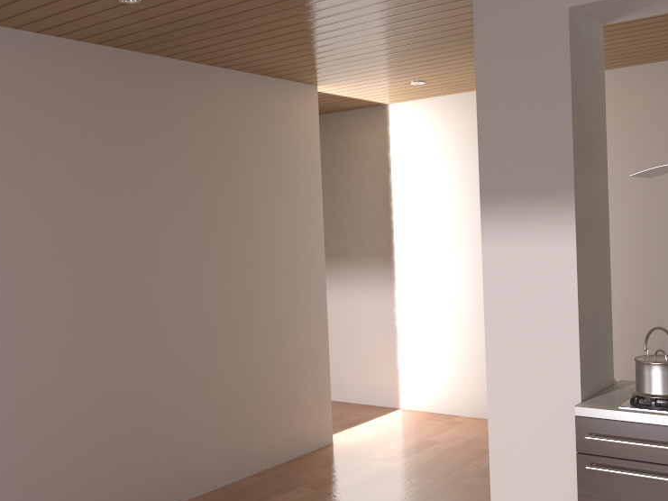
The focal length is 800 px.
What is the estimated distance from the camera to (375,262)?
23.7ft

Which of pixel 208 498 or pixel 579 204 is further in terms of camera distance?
pixel 208 498

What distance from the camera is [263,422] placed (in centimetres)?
544

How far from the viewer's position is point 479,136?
3.34 meters

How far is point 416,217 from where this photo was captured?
6.93 metres

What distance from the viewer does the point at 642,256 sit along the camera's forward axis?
5.82 m

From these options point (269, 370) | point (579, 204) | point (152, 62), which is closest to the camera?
point (579, 204)

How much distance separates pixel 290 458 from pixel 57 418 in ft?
6.51

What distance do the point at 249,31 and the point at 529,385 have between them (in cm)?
236

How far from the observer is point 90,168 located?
4353mm

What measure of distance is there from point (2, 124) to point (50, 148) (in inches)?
11.1

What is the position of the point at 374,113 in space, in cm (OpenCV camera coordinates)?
(36, -122, 714)

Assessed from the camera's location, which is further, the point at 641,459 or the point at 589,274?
the point at 589,274

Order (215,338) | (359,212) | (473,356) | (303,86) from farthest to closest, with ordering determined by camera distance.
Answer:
(359,212), (473,356), (303,86), (215,338)

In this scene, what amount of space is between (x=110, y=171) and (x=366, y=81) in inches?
87.9

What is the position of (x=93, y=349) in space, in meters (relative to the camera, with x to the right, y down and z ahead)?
(-1.32, 0.54, 4.34)

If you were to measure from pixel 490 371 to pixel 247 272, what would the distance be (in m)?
2.37

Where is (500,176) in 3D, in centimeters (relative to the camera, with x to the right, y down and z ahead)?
(68, -30, 329)

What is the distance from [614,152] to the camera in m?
5.91

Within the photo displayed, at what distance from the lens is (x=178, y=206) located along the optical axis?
16.0 feet

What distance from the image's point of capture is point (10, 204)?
3.96m

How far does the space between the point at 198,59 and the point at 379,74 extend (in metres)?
1.38

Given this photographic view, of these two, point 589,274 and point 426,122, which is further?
point 426,122
